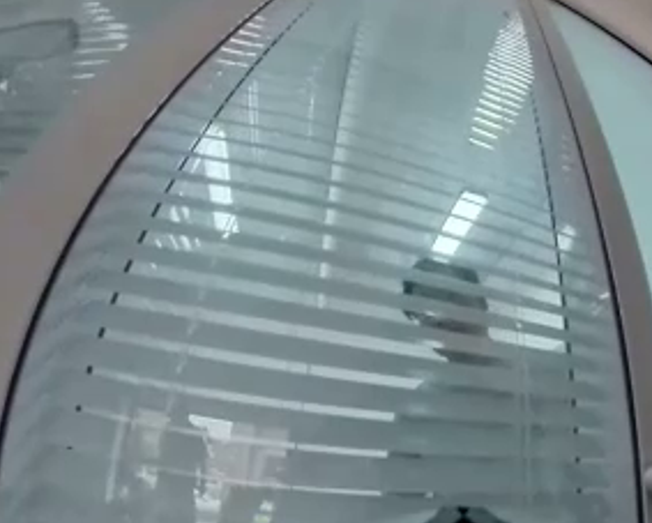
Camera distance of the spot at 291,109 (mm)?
303mm.
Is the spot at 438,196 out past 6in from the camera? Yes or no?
Yes.
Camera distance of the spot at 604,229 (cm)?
26.3cm.
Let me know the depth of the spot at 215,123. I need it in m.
0.283m.
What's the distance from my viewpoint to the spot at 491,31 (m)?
0.478m.
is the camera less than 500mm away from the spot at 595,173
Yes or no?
Yes.
